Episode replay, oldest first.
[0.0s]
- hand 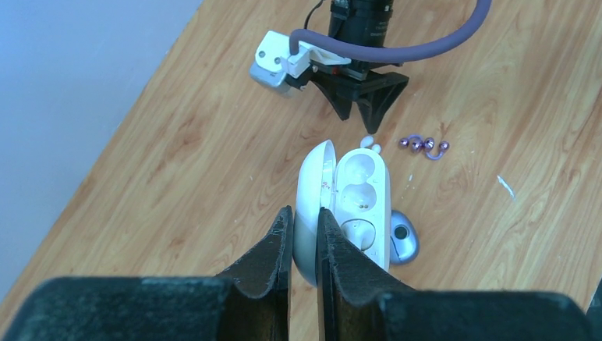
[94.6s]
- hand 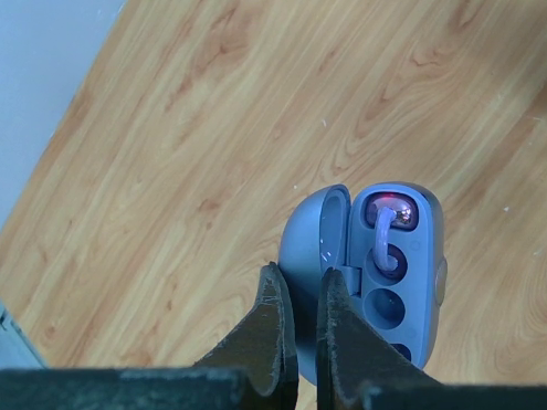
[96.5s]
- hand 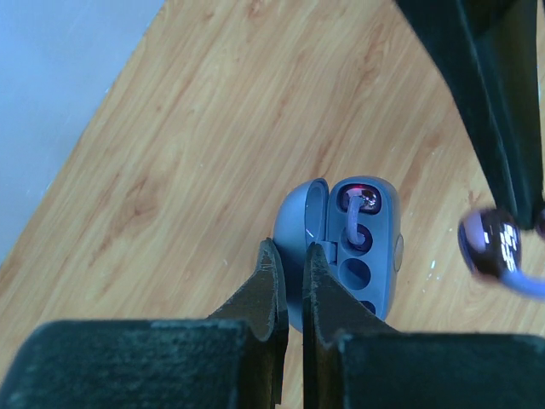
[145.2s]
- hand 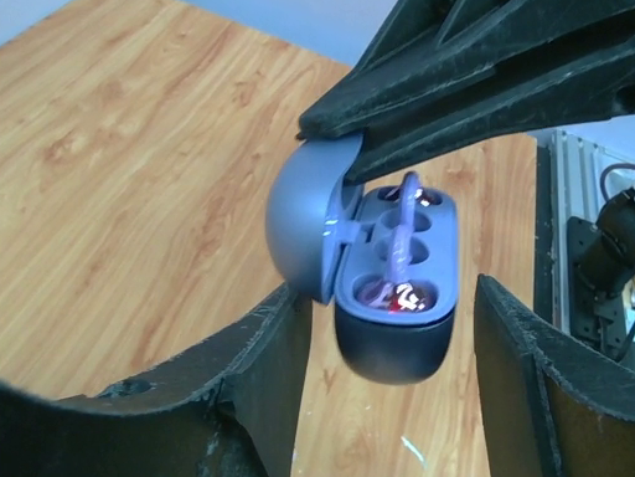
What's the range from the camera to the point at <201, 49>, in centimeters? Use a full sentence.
The distance from the camera to the point at <201, 49> is 78.1 cm.
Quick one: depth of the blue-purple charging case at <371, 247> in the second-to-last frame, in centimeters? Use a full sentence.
The distance between the lens and the blue-purple charging case at <371, 247> in the second-to-last frame is 13.9 cm.
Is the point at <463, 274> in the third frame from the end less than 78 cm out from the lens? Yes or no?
Yes
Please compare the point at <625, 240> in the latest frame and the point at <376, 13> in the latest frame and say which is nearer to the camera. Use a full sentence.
Comparing the point at <625, 240> in the latest frame with the point at <376, 13> in the latest frame, the nearer to the camera is the point at <625, 240> in the latest frame.
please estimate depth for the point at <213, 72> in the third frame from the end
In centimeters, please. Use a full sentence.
From the lens, the point at <213, 72> in the third frame from the end is about 50.0 cm away.
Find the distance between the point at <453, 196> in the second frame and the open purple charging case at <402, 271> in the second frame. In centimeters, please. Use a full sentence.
The segment joining the point at <453, 196> in the second frame and the open purple charging case at <402, 271> in the second frame has a length of 26.3 cm.
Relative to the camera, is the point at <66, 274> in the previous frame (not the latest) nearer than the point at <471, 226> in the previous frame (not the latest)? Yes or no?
No
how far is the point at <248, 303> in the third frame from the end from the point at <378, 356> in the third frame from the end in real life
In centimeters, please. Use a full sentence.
The straight-line distance between the point at <378, 356> in the third frame from the end and the point at <248, 303> in the third frame from the end is 39.2 cm.
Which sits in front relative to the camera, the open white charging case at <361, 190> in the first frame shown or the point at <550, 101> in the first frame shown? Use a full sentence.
Looking at the open white charging case at <361, 190> in the first frame shown and the point at <550, 101> in the first frame shown, what sits nearer the lens is the open white charging case at <361, 190> in the first frame shown.
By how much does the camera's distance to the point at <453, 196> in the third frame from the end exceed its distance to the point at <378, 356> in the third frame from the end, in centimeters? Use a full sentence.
The point at <453, 196> in the third frame from the end is more remote from the camera than the point at <378, 356> in the third frame from the end by 29.8 cm.
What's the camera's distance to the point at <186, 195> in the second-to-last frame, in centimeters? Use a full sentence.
The scene depth at the point at <186, 195> in the second-to-last frame is 45.7 cm.
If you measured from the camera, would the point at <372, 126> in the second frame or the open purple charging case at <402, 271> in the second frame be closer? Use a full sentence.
Of the point at <372, 126> in the second frame and the open purple charging case at <402, 271> in the second frame, the shallower in depth is the open purple charging case at <402, 271> in the second frame.
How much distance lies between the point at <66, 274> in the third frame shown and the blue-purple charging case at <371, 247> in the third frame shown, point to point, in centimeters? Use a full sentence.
Measured in 3D, the distance from the point at <66, 274> in the third frame shown to the blue-purple charging case at <371, 247> in the third frame shown is 46.0 cm.
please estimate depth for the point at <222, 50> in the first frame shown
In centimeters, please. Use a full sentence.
Seen from the camera, the point at <222, 50> in the first frame shown lies at a depth of 58.7 cm.
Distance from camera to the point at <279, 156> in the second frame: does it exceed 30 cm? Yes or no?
Yes
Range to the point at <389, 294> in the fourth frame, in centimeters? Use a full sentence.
The distance from the camera to the point at <389, 294> in the fourth frame is 11.1 cm.
